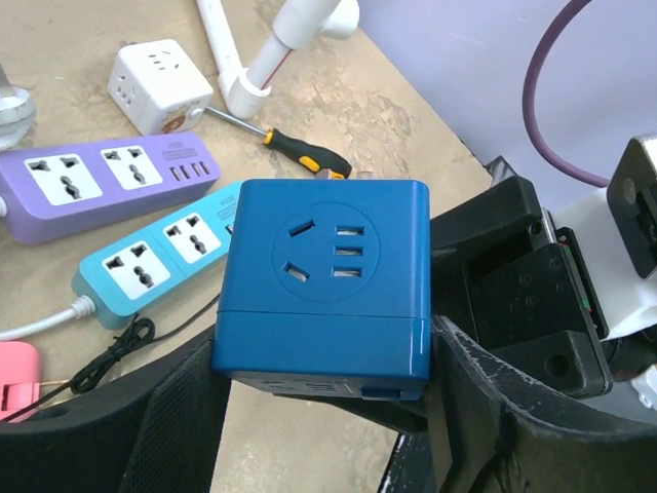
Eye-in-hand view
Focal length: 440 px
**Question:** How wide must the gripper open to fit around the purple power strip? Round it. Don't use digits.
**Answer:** six centimetres

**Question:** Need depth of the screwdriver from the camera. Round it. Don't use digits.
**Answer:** forty-seven centimetres

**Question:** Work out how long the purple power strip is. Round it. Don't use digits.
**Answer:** fifteen centimetres

